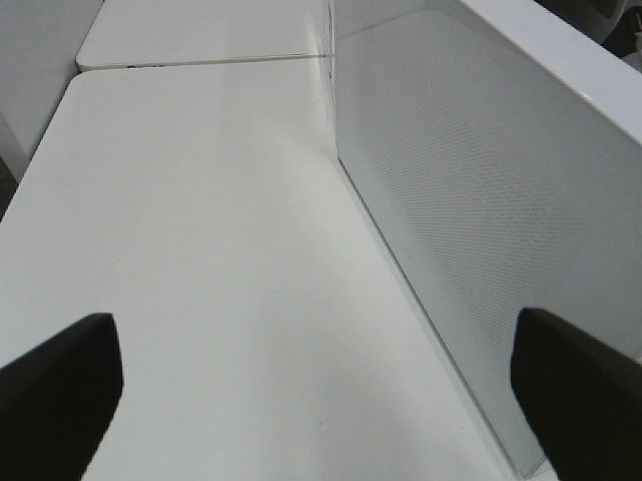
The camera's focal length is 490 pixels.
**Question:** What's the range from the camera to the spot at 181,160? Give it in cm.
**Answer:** 54.4

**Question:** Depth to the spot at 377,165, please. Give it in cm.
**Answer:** 42.6

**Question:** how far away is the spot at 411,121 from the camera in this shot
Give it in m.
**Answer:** 0.339

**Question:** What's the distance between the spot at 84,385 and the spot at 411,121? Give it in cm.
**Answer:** 28.0

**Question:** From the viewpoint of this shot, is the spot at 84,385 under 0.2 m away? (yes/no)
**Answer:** Yes.

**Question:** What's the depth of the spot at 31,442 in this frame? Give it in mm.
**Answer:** 85

